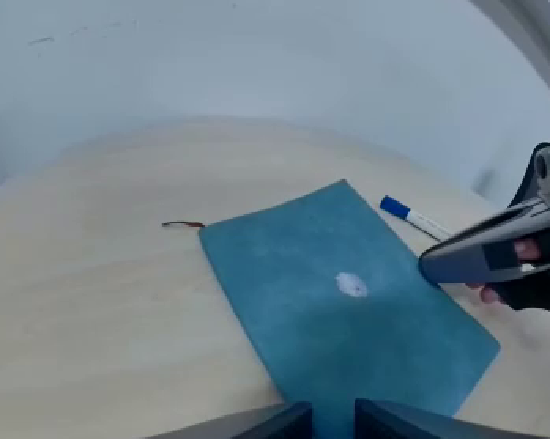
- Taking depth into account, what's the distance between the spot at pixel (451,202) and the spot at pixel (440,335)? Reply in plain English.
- approx 35.5 cm
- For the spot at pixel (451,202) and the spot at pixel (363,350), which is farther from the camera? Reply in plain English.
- the spot at pixel (451,202)
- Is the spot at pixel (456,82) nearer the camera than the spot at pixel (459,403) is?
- no
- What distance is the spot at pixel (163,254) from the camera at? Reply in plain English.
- Roughly 18.8 cm from the viewpoint.
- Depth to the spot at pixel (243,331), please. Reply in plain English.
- Roughly 13.0 cm.
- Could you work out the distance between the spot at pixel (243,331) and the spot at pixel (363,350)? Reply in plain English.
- Somewhere around 7.2 cm.
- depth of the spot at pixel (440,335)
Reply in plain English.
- Around 12.2 cm.
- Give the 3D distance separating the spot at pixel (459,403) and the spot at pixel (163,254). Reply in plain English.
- Somewhere around 23.5 cm.
